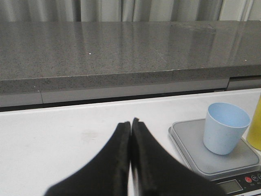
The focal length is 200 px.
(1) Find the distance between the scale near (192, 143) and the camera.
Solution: 420 mm.
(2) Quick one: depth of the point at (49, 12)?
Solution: 1013 mm.
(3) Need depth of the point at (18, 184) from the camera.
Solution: 369 mm.
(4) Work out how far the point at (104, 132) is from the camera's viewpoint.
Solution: 490 mm.
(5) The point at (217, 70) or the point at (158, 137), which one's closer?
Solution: The point at (158, 137).
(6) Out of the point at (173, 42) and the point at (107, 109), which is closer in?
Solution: The point at (107, 109).
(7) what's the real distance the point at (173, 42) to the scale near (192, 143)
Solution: 487 mm.
